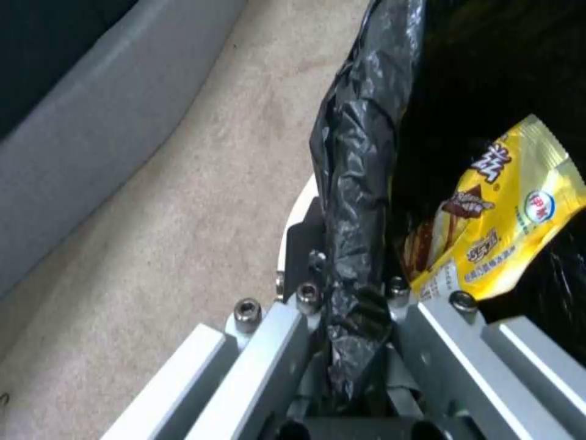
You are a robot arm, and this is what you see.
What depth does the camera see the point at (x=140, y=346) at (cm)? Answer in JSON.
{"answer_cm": 43.2}
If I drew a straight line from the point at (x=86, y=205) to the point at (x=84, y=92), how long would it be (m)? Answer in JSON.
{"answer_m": 0.164}
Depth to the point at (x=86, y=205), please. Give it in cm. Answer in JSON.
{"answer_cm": 54.7}
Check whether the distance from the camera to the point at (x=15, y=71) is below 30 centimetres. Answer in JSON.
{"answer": false}
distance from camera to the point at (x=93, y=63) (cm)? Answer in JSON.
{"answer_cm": 46.6}
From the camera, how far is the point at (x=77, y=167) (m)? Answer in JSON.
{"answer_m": 0.502}
